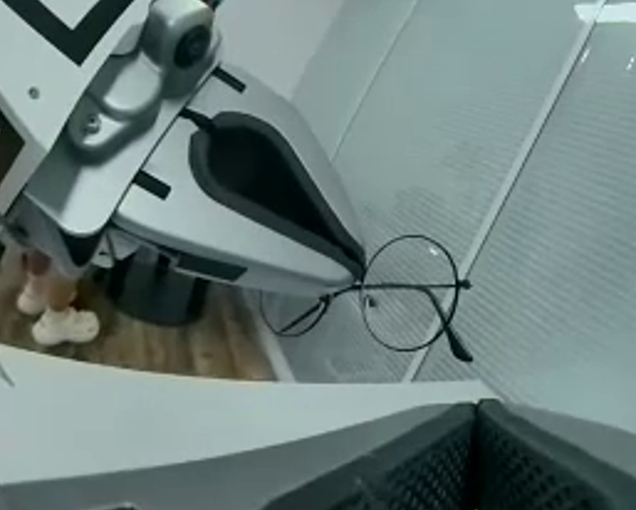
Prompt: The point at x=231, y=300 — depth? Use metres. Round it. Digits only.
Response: 2.5

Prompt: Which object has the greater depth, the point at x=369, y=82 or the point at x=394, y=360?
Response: point at x=369, y=82

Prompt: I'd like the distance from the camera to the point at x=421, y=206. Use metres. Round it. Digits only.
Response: 1.3

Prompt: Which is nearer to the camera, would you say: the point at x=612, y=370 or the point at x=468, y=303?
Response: point at x=612, y=370

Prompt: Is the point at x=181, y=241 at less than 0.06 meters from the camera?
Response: nope

